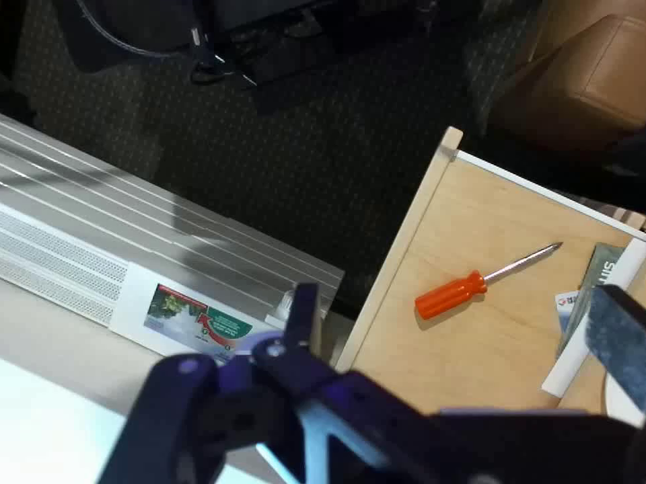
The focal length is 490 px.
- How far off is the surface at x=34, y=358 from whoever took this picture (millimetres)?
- 696 millimetres
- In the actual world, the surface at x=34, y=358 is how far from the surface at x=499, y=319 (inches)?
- 24.1 inches
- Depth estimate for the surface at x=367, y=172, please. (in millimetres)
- 1332 millimetres
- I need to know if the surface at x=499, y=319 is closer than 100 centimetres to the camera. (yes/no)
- Yes
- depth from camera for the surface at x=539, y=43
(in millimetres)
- 865 millimetres
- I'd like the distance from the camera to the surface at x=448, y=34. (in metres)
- 1.223 metres
